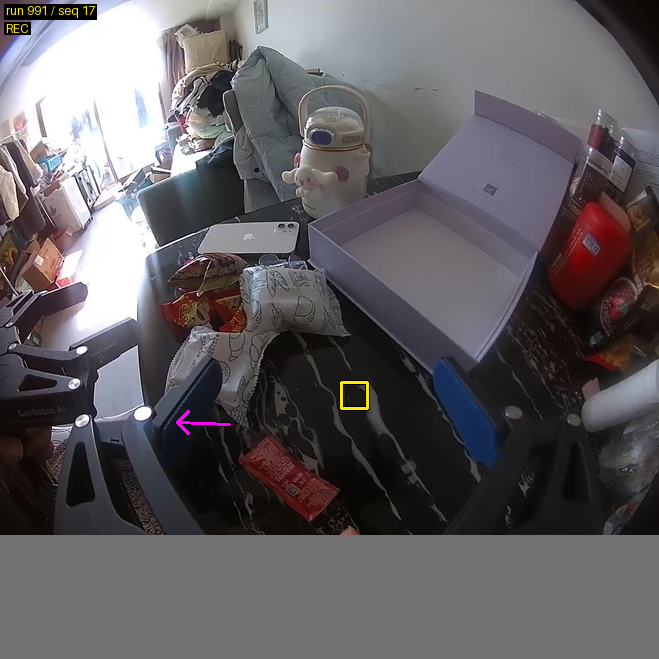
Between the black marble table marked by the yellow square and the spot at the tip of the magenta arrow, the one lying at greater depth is the black marble table marked by the yellow square.
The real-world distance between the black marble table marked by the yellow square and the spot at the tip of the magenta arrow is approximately 17.5 cm.
